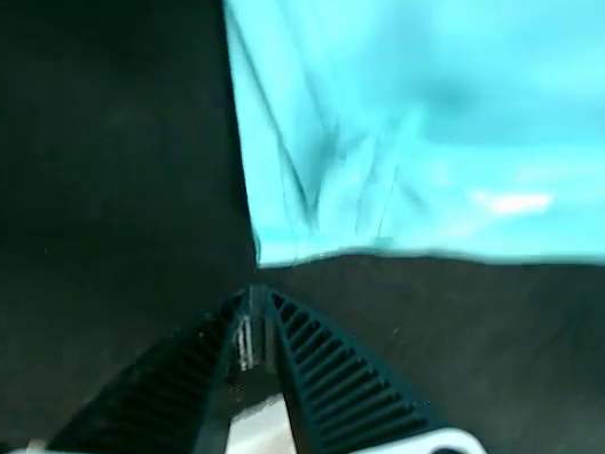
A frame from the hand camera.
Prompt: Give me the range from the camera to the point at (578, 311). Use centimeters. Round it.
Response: 19 cm

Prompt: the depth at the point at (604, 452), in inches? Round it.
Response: 9 in

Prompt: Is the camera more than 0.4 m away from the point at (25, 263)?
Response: No

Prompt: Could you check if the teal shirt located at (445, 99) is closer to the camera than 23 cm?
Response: Yes

